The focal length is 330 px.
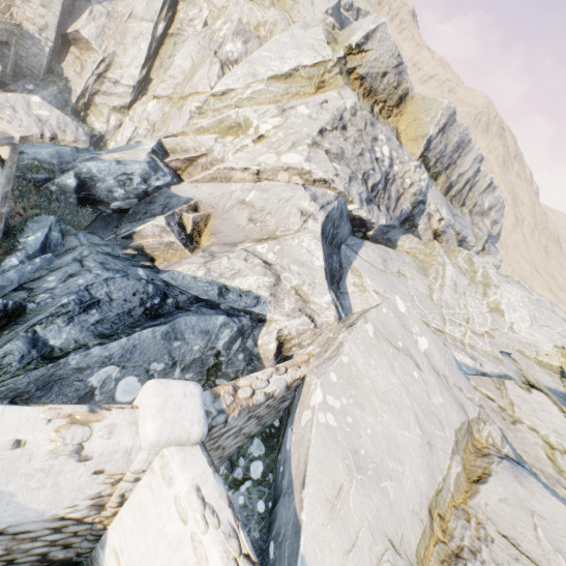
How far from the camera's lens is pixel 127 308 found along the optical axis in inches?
249

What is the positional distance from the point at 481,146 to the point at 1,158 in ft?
227

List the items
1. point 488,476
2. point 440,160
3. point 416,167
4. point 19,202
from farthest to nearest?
point 440,160, point 416,167, point 19,202, point 488,476

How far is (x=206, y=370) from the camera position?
22.2 ft

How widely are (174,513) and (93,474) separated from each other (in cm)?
94

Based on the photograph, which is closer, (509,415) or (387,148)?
(509,415)

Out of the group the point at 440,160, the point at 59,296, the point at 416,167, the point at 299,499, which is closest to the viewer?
the point at 299,499

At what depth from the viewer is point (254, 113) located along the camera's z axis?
12.8 metres

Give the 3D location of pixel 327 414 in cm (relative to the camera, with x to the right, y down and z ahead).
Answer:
(65, 194, 506)

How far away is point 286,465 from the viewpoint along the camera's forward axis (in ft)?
17.7

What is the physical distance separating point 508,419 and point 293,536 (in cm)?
604

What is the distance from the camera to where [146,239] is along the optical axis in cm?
917

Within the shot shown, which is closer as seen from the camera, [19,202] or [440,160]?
[19,202]

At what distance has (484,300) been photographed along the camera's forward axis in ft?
39.5

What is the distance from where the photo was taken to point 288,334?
709cm

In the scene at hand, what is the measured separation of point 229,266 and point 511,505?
6.45 meters

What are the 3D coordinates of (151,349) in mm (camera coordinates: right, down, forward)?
(-2349, 1163, 5930)

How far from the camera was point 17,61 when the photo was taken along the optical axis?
84.9 ft

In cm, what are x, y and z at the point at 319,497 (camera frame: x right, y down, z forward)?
(45, 268, 435)

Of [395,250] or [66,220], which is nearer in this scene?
[66,220]

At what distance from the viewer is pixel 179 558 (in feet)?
11.3

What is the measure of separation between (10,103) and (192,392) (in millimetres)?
16047

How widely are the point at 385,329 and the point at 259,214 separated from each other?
5.08 metres
